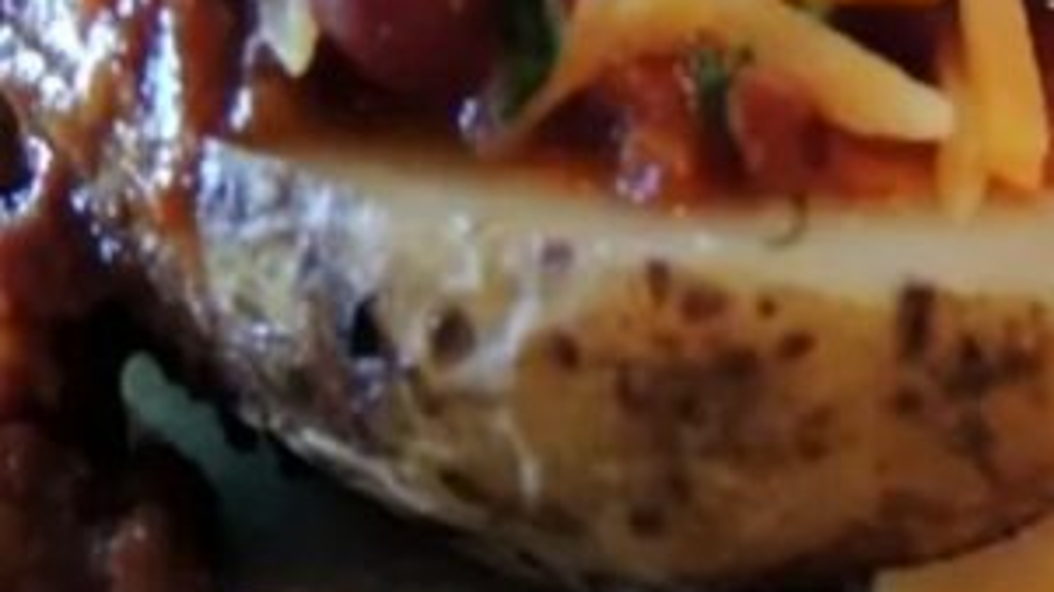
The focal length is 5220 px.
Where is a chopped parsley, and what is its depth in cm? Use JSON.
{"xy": [523, 19], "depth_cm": 35.1}
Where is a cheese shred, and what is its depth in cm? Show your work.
Location: (737, 26)
Edge pixels: (572, 15), (947, 99)
Apparent size = √((947 - 572)² + (99 - 15)²) = 384 px
Physical size ≈ 2.6 cm
Distance from the camera = focal length · physical size / apparent size = 5220 · 2.6 / 384 = 35.3 cm
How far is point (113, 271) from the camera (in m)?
0.37
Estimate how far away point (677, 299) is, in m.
0.34
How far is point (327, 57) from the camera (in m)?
0.36
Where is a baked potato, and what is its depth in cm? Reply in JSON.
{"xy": [684, 366], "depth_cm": 34.4}
